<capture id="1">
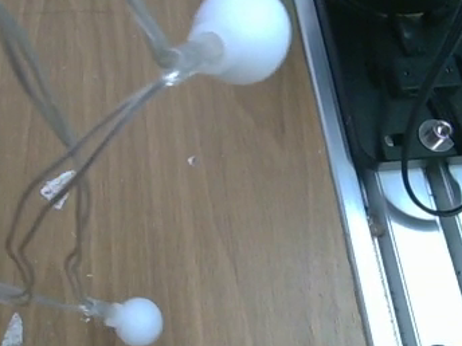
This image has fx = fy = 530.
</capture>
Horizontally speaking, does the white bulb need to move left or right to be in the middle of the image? Right
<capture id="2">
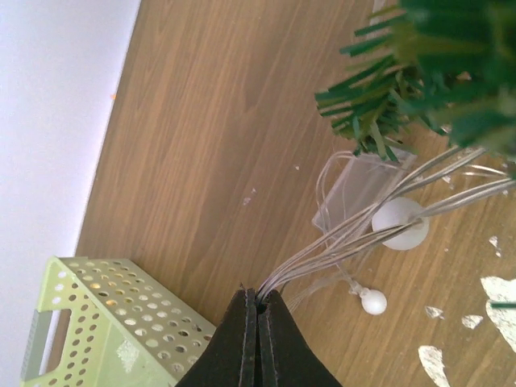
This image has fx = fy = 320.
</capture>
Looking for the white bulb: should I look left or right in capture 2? Right
